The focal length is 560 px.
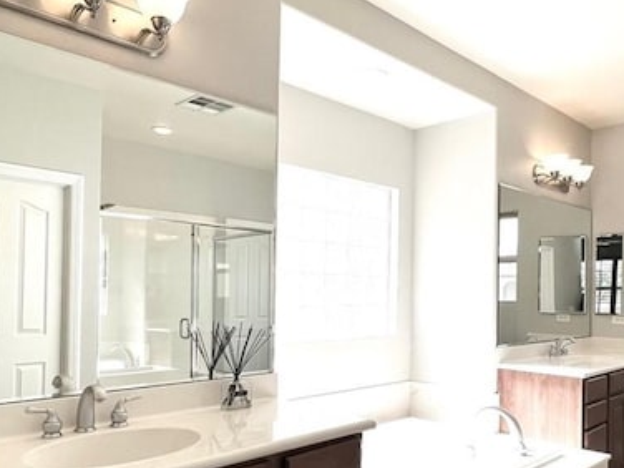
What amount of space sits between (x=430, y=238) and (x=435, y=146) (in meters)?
0.65

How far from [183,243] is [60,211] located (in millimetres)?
446

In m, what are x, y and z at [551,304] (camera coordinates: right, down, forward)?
(1.77, 0.52, 3.98)

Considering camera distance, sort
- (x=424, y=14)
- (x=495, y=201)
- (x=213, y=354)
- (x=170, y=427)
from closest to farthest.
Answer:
1. (x=170, y=427)
2. (x=213, y=354)
3. (x=424, y=14)
4. (x=495, y=201)

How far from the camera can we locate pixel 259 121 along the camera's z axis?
7.68 ft

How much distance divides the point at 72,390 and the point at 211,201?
84cm

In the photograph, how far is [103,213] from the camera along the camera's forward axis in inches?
75.4

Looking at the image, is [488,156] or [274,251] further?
[488,156]

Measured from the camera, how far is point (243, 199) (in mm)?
2308

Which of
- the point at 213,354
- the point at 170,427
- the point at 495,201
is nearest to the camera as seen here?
the point at 170,427

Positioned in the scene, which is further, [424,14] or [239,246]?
[424,14]

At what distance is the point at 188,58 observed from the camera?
2141mm

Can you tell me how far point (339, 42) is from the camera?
281 cm

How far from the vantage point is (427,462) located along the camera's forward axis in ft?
9.77

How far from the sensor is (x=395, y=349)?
383 centimetres

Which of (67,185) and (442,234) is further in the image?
(442,234)

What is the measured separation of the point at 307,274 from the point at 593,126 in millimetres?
2806

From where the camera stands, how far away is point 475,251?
362cm

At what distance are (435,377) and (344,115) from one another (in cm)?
186

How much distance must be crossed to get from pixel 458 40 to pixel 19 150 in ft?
7.83

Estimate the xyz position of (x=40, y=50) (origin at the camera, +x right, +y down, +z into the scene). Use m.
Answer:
(-0.80, -0.54, 1.80)

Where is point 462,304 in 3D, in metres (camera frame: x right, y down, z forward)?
(1.00, 0.47, 3.64)

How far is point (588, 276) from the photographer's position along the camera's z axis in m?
4.37
